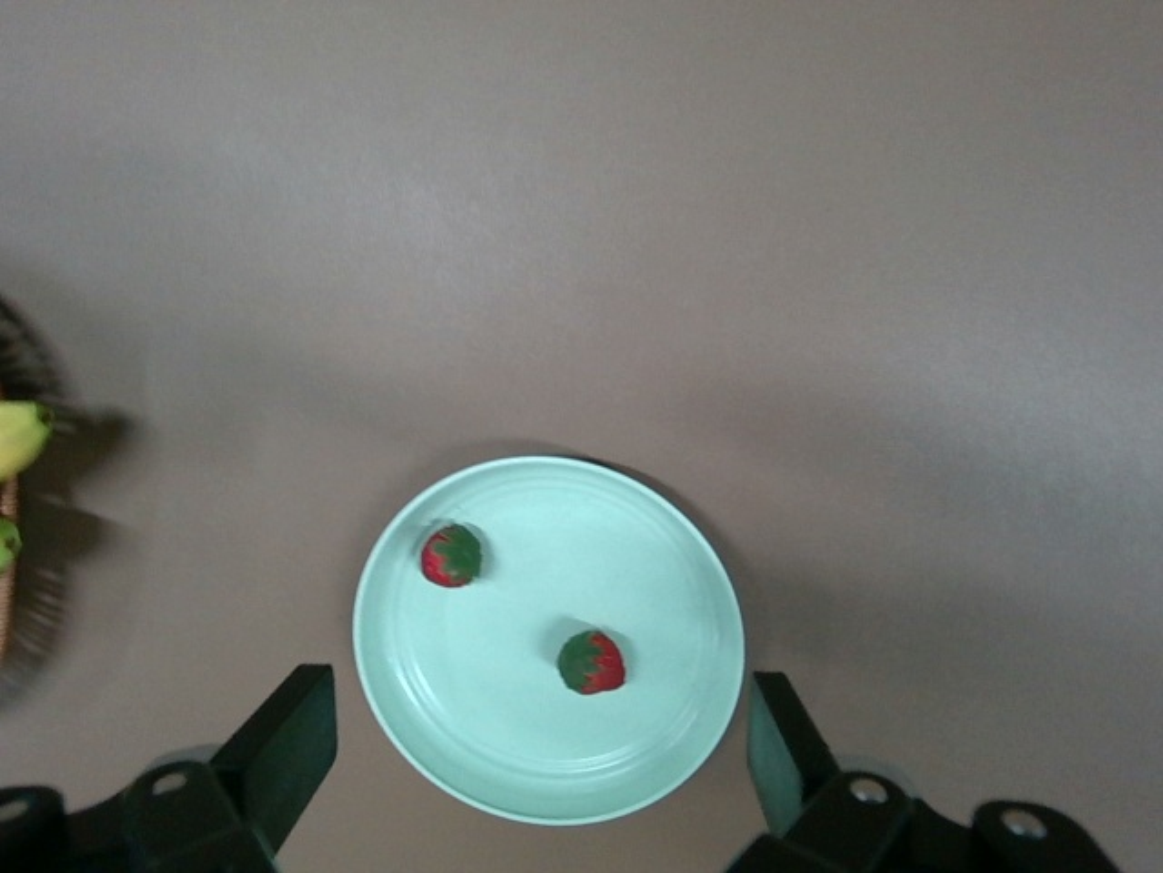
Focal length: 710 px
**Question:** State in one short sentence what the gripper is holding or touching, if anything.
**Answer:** The gripper is open and doesn't appear to be holding anything.

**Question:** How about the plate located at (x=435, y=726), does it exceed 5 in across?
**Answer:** yes

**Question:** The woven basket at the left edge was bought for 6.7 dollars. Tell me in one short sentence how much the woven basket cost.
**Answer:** The woven basket cost 6.7 dollars.

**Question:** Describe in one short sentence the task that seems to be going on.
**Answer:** The robot seems to be moving strawberries onto or off a dish.

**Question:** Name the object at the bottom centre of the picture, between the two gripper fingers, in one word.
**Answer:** Plate

